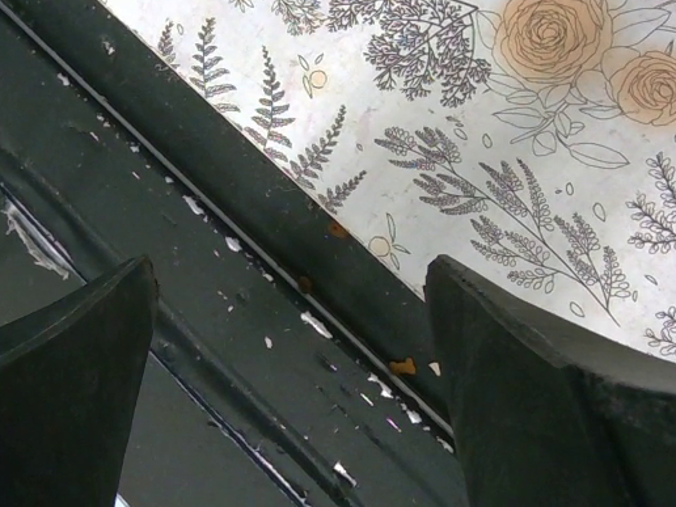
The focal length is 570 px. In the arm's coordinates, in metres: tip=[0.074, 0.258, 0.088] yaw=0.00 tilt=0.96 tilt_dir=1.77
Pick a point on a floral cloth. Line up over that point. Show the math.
Floral cloth: at (535, 75)
Going straight down, the gripper lands at: (351, 254)
Error right in the image ≈ 0.072 m
Error up in the image ≈ 0.067 m
Image right, in the arm's axes = (cos(yaw), sin(yaw)) = (cos(0.00), sin(0.00)) = (1.000, 0.000)
Image up, in the arm's axes = (-sin(yaw), cos(yaw)) = (0.000, 1.000)
Move = error right × image right + error up × image up = 0.072 × (1.000, 0.000) + 0.067 × (0.000, 1.000) = (0.072, 0.067) m
Goal = tip + move = (0.074, 0.258) + (0.072, 0.067) = (0.146, 0.325) m
Length of the move = √(0.072² + 0.067²) = 0.098 m
Lined up before the move (within 0.02 m)? 0.098 ≥ 0.02, so no
